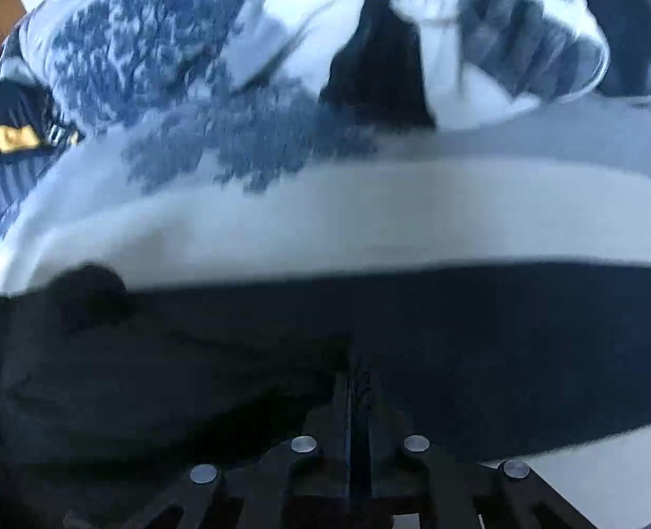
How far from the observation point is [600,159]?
17.8 centimetres

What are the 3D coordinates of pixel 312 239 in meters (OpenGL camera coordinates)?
(-0.008, 0.014, -0.188)

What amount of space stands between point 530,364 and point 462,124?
17.6 cm

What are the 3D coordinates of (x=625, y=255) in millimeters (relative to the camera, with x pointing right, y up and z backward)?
(189, 12, -140)

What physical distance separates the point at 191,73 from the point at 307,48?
127 mm

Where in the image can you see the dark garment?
(136,378)

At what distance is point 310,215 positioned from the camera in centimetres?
19.7

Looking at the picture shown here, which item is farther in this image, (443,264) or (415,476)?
(443,264)

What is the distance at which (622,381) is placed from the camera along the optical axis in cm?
10.8

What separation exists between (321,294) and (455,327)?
0.230 feet

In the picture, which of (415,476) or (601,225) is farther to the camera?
(601,225)

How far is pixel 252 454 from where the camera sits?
0.128 m

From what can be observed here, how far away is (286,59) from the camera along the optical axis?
0.245m

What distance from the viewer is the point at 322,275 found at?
0.174 m

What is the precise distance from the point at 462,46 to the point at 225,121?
0.214 metres

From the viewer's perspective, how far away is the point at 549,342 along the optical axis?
0.429 feet

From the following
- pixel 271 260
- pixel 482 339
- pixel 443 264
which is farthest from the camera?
pixel 271 260

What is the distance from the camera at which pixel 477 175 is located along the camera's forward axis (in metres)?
0.189
